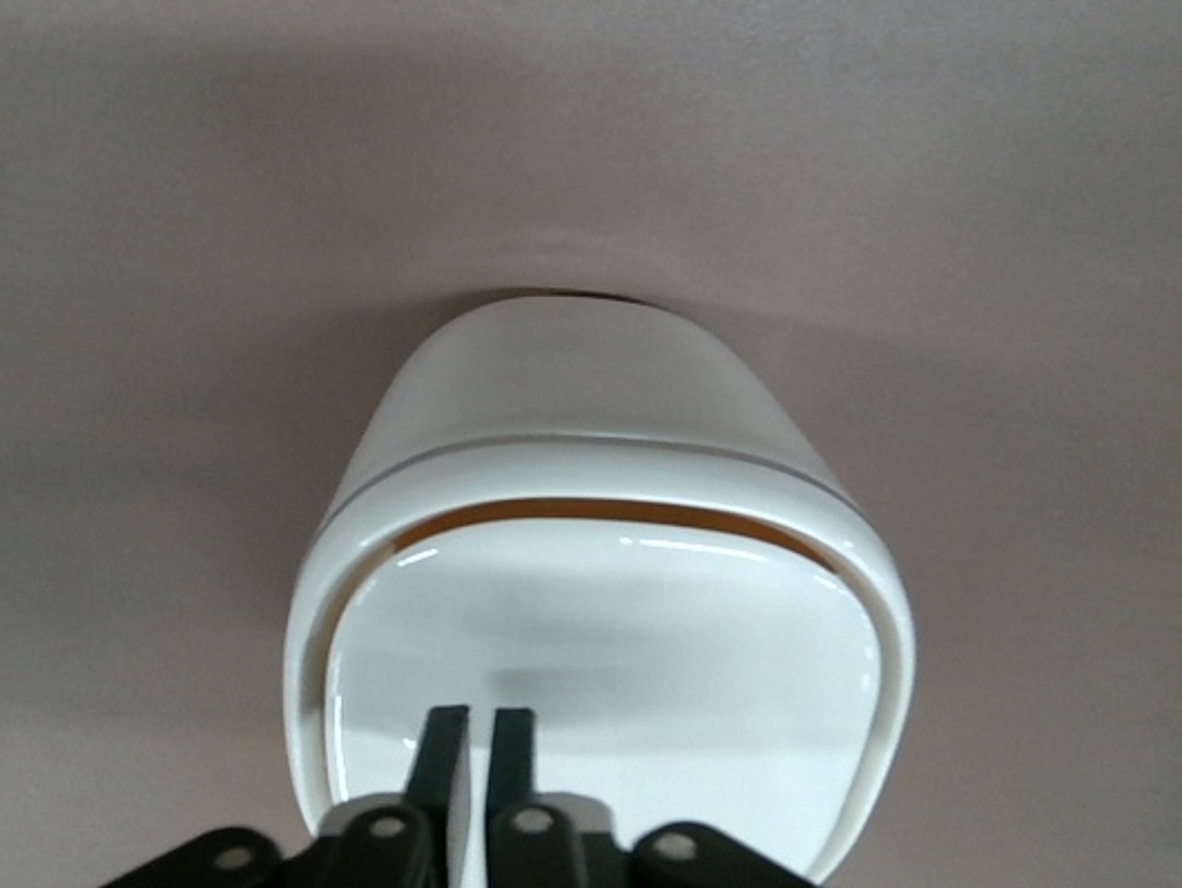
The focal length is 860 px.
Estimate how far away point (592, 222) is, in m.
0.27
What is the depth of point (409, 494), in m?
0.16
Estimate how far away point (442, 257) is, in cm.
27.2
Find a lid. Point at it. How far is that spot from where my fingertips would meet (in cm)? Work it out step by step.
Where the fingertips would meet: at (489, 734), depth ≈ 15.5 cm
Lid: at (694, 666), depth ≈ 16.7 cm
Forward = object depth − fingertip depth = 16.7 − 15.5 = 1.2 cm
Right of the fingertips ≈ 3.9 cm
Down from the fingertips ≈ -0.9 cm
Total distance = √(forward² + right² + down²) = √(1.2² + 3.9² + (-0.9)²) = 4.2 cm
